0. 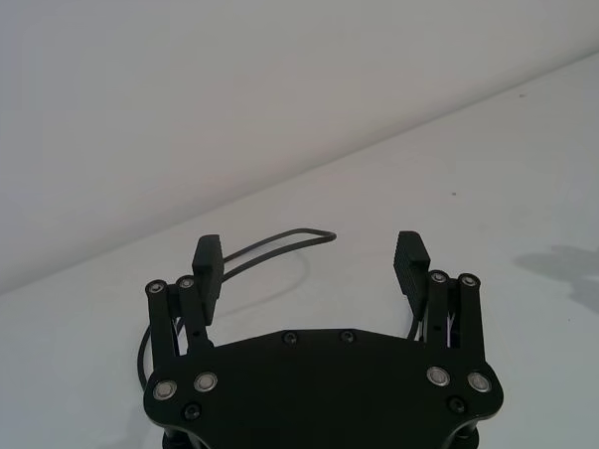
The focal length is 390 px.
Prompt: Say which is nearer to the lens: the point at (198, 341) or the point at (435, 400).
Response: the point at (435, 400)

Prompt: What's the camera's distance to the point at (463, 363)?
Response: 11.4 centimetres

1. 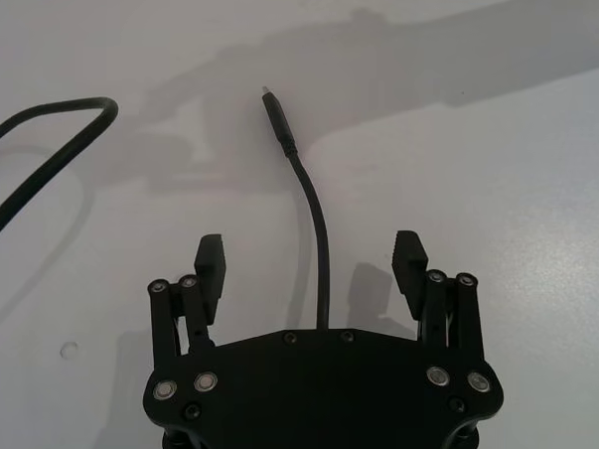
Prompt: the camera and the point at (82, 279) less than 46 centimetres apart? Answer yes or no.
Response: yes

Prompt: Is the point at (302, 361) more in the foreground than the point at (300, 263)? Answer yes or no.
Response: yes

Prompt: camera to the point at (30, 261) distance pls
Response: 22.4 centimetres

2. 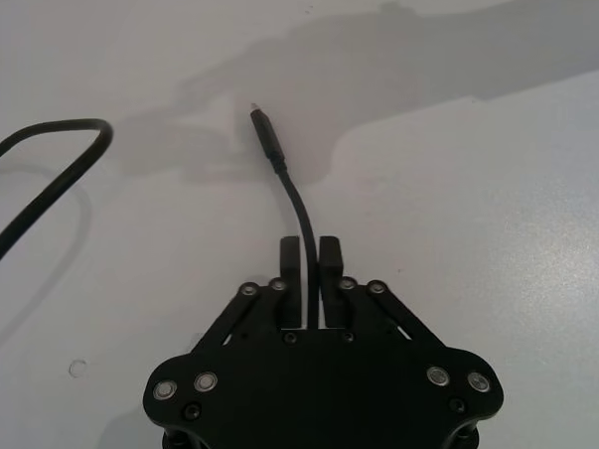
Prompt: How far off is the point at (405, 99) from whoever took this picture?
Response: 22.6 centimetres

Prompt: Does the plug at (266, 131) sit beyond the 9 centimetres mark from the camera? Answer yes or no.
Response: yes

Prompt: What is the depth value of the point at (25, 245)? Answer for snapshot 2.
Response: 19.8 centimetres

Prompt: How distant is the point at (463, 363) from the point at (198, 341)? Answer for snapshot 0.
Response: 8.7 centimetres

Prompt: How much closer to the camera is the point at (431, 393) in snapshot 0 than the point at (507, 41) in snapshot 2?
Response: 13.3 centimetres

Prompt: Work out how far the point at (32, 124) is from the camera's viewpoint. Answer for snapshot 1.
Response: 24.8 centimetres

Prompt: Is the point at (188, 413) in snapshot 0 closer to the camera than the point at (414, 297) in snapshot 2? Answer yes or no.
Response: yes

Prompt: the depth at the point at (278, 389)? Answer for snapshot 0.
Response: 10.9 centimetres

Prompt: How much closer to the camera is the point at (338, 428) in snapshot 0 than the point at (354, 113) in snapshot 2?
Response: 12.4 centimetres

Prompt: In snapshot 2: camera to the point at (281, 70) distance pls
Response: 22.8 centimetres

